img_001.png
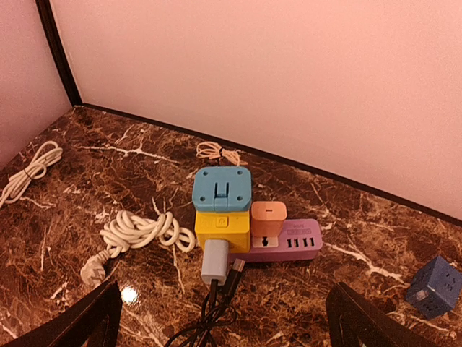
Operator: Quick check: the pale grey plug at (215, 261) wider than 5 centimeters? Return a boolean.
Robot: false
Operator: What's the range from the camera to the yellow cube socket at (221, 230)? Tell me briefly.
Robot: About 25.8 centimeters from the camera.
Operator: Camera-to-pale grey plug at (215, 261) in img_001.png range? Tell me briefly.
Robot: Looks like 24.9 centimeters.
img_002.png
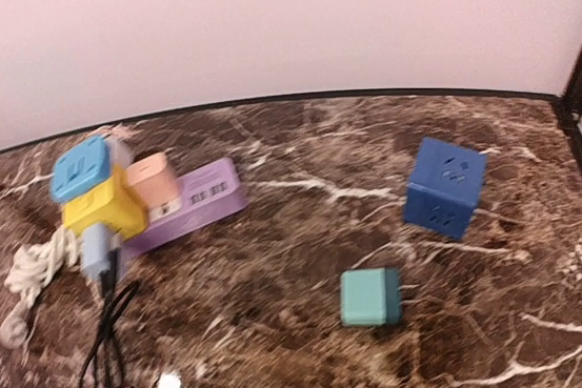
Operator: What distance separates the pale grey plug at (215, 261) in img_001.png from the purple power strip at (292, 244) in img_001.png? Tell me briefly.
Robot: It comes to 11.3 centimeters.
